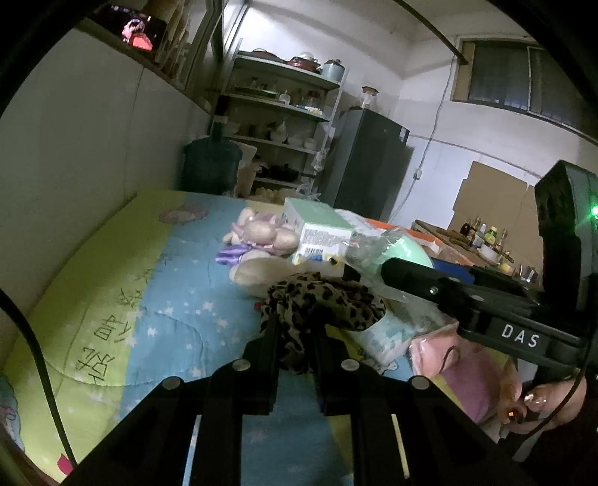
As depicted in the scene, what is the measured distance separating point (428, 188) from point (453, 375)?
2114 mm

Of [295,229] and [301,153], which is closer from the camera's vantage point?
[295,229]

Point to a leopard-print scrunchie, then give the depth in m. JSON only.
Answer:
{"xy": [321, 300], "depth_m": 0.114}

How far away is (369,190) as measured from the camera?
205.1cm

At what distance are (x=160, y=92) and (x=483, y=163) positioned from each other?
202.6 cm

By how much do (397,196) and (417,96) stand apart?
123.5cm

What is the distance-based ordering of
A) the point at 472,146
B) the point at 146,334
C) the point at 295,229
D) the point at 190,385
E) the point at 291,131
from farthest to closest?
the point at 291,131
the point at 472,146
the point at 295,229
the point at 146,334
the point at 190,385

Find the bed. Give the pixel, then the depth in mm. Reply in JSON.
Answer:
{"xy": [113, 283], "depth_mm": 163}

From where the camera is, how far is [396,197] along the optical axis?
2208 mm

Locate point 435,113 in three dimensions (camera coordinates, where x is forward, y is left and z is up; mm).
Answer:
(1612, -1371, 1463)

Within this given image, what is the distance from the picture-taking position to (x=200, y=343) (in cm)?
14.8

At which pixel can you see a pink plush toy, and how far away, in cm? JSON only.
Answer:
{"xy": [262, 235], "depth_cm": 20.1}

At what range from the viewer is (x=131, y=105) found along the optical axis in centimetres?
24.3

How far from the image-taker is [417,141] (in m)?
1.881

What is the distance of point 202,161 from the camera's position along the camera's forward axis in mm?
836

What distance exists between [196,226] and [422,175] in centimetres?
220.2

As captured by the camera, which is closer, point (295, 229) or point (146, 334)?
point (146, 334)

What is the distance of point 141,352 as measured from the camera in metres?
0.122

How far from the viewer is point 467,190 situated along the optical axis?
1.397 m

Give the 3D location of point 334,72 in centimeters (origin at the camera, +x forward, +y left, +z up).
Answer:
(150.9, -33.3, 167.3)
